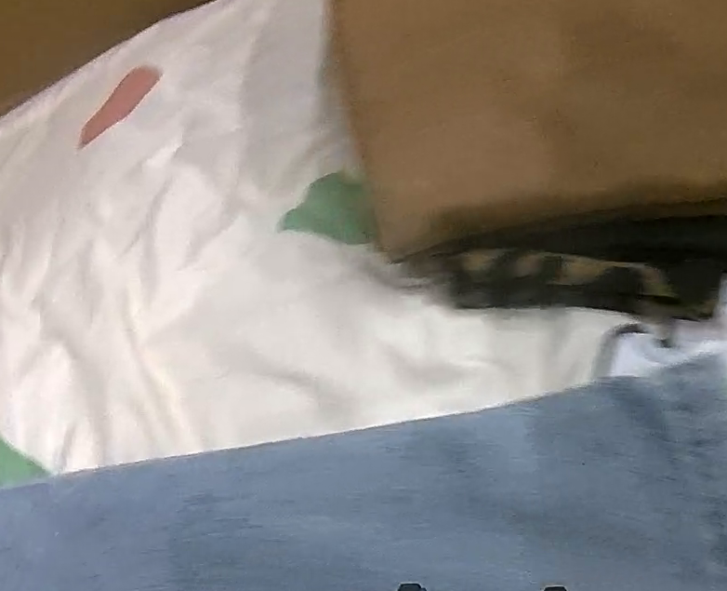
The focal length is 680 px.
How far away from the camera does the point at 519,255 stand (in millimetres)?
222

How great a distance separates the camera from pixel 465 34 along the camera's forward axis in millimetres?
223

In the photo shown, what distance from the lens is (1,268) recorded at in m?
0.384

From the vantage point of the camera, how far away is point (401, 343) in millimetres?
240

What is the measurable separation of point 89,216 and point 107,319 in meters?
0.093

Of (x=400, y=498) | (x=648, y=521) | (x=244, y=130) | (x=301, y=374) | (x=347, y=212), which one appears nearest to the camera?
(x=648, y=521)

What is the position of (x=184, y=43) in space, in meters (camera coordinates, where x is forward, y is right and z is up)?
(0.460, -0.130, 0.180)

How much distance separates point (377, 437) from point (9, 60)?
22.02 inches

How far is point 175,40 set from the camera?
0.468m

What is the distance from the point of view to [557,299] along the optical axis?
0.743 ft

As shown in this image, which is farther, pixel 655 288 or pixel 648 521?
pixel 655 288

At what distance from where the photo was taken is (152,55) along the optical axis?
46.9 centimetres

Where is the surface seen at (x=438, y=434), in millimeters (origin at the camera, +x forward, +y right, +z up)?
(211, 23, -42)

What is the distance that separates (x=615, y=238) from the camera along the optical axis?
21.5 cm

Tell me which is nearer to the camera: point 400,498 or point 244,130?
point 400,498

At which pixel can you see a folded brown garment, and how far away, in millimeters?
(663, 20), 204 millimeters

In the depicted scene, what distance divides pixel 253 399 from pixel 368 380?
4.6cm

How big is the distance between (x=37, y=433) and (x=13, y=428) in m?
0.020
